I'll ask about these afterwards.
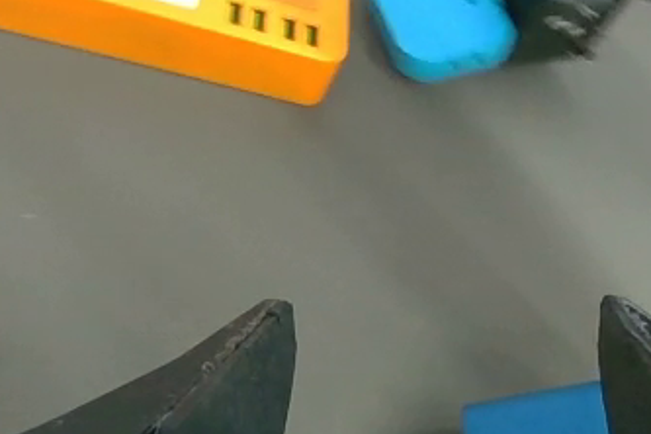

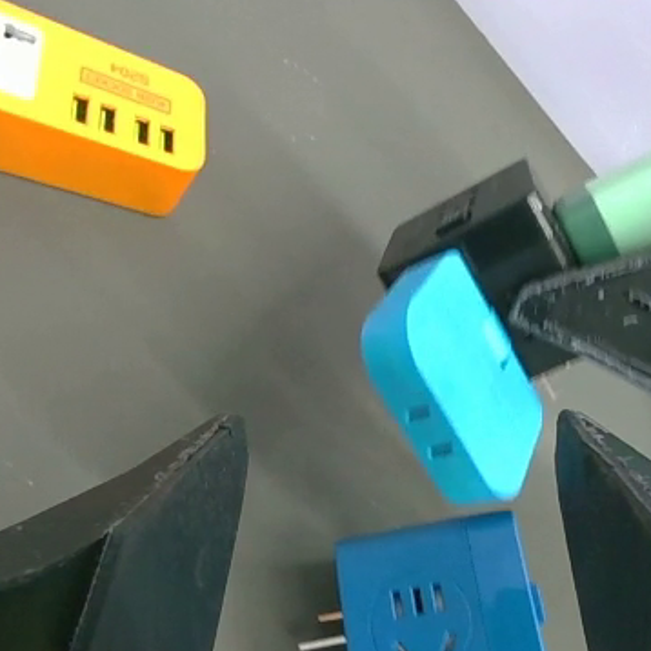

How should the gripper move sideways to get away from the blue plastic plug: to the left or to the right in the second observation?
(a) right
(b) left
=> (b)
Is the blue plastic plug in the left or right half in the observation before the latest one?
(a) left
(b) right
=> (b)
